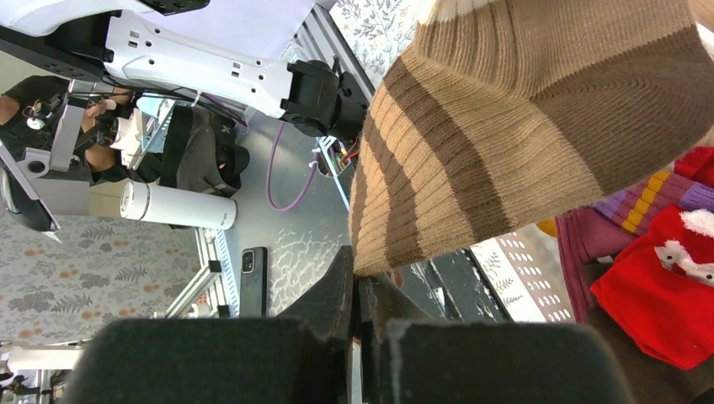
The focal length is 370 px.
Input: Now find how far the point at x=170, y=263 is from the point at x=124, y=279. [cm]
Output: 26.0 cm
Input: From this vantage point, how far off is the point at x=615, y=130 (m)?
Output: 0.087 m
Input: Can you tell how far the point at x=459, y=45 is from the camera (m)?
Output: 0.098 m
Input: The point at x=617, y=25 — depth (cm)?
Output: 9.0 cm
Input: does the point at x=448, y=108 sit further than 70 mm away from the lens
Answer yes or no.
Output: Yes
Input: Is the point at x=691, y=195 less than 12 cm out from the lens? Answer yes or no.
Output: No
